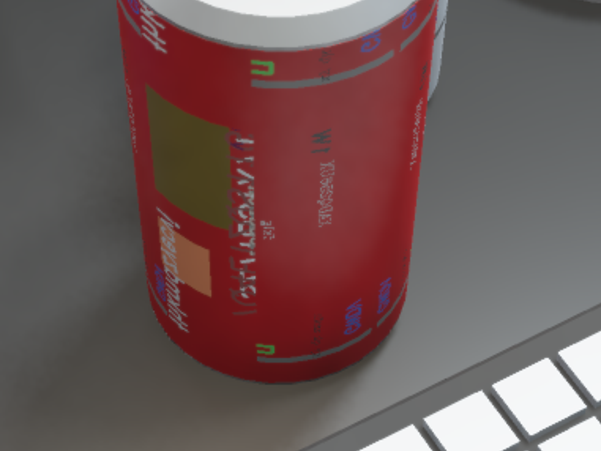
### distance camera the can seen at 276,93
Use centimetres. Digits only.
31.3

### If I'm looking through this camera, how far away is the spot at 224,52 (centimetres)? Digits only.
30.7

### I'd like the distance from the camera to the spot at 322,54. Use centimetres. Digits only.
30.6

### ok so the spot at 425,264 and the spot at 253,204, which one is further away from the camera in this shot
spot at 425,264

### Find the depth of the spot at 134,270. Use centimetres. Digits only.
41.9

### Estimate the camera's range to the spot at 343,243. Use centimetres. Digits only.
35.4

